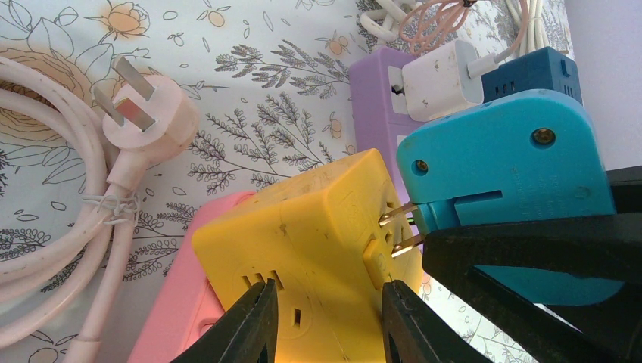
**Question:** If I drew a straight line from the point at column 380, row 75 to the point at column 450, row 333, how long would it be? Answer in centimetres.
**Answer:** 18.8

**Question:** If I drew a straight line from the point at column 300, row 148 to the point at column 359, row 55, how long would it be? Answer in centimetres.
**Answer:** 9.9

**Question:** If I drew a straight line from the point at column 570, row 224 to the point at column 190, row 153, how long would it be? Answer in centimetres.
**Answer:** 15.9

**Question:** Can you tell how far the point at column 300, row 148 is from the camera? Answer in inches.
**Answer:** 8.3

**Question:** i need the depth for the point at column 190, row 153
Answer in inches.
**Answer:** 6.6

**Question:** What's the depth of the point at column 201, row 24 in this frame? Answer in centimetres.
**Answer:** 18.2

